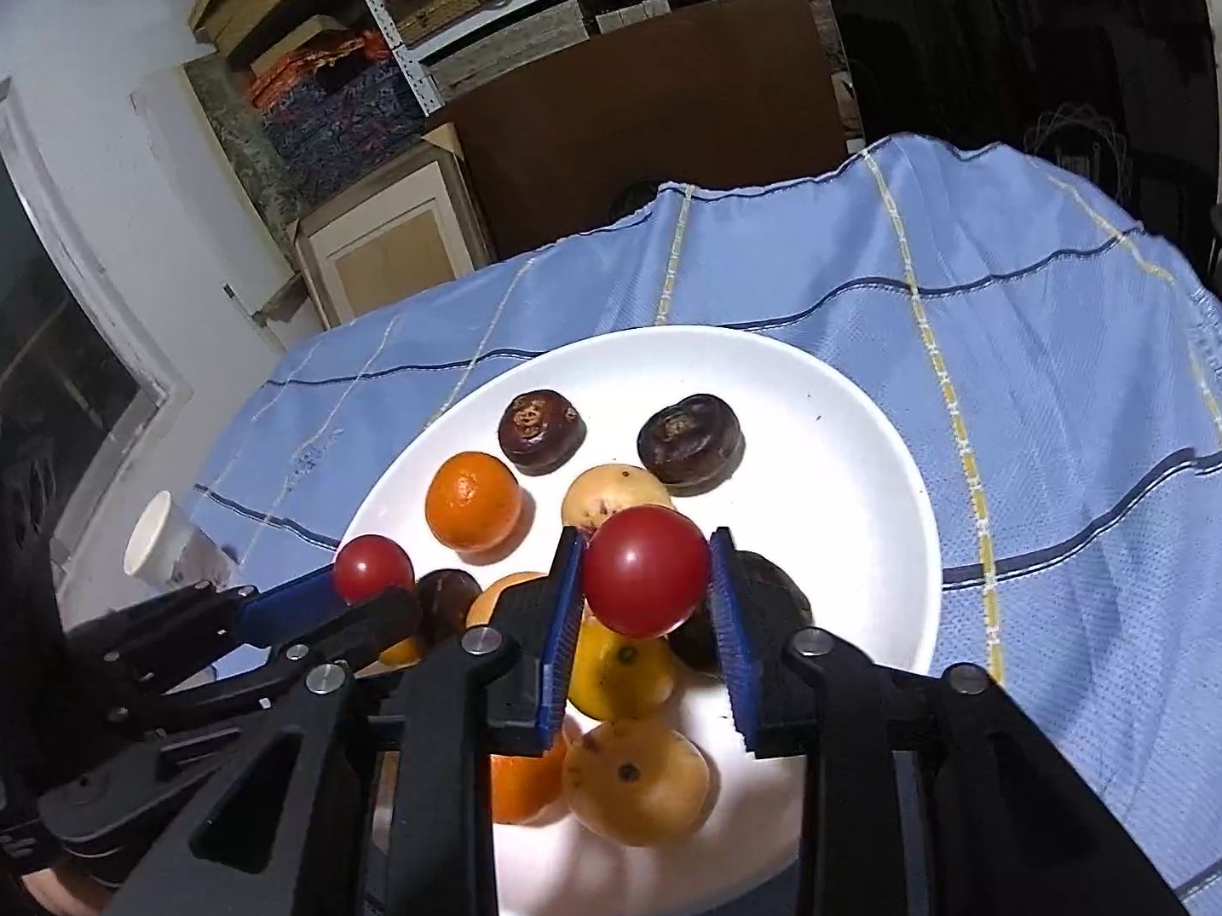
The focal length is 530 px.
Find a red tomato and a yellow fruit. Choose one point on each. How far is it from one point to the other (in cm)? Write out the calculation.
Red tomato: at (645, 566), depth ≈ 10.5 cm
Yellow fruit: at (636, 781), depth ≈ 11.4 cm
Gap in the image plane ≈ 6.6 cm
Depth gap = 11.4 - 10.5 = 0.9 cm
Straight-line distance = √(gap in the image plane² + depth gap²) = √(6.6² + 0.9²) = 6.7 cm
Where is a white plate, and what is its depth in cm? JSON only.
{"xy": [825, 492], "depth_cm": 18.8}
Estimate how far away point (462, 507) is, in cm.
20.9
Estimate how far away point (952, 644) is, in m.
0.14
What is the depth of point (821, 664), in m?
0.07
